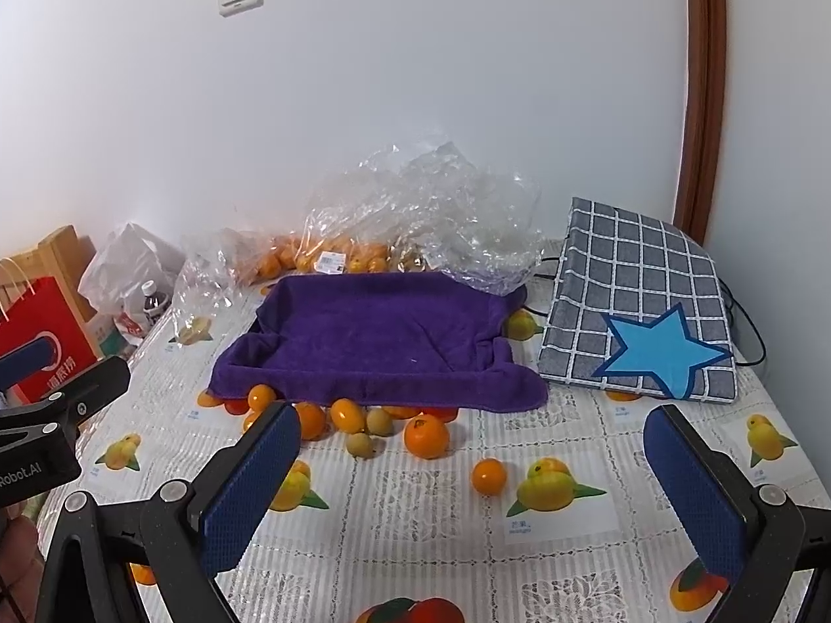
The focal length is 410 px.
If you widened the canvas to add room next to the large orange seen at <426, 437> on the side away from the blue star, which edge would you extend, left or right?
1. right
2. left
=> 2
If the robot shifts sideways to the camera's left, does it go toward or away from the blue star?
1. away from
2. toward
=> 1
